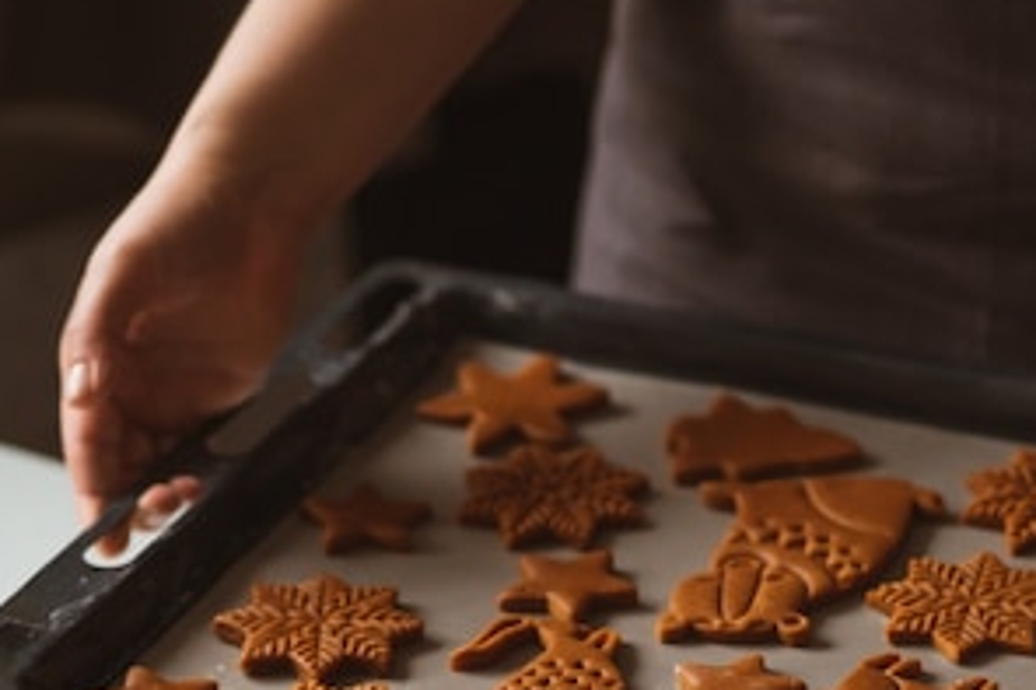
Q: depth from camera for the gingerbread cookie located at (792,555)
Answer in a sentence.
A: The range from the camera to the gingerbread cookie located at (792,555) is 1.53 m.
